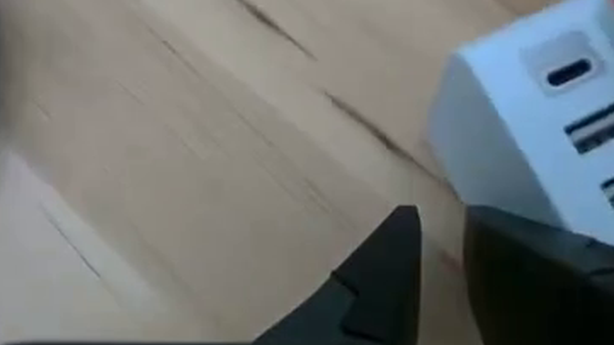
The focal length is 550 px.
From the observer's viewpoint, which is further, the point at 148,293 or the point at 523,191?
the point at 148,293

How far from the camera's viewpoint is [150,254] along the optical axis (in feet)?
0.398

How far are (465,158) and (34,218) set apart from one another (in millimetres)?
90

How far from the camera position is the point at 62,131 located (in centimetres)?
13.1

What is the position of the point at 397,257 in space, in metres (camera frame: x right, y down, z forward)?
(0.013, 0.012, 0.079)

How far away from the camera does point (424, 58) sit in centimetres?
13.3

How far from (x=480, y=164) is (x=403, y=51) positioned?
4.7 cm

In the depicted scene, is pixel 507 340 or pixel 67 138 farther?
pixel 67 138

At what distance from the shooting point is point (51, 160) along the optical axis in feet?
0.423

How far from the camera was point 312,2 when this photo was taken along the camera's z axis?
139 mm

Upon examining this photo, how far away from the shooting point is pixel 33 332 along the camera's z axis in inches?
4.64

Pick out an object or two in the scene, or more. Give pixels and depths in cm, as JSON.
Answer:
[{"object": "white power strip", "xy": [557, 138], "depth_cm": 8.0}]

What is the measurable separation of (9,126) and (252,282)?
0.214ft

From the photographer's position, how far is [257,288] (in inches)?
4.64

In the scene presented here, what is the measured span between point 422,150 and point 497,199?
1.19 inches

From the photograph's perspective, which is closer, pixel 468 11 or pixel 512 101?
pixel 512 101

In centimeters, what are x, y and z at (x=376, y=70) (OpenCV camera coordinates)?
(1.7, -2.5, 13.2)

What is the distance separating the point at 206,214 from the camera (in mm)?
123
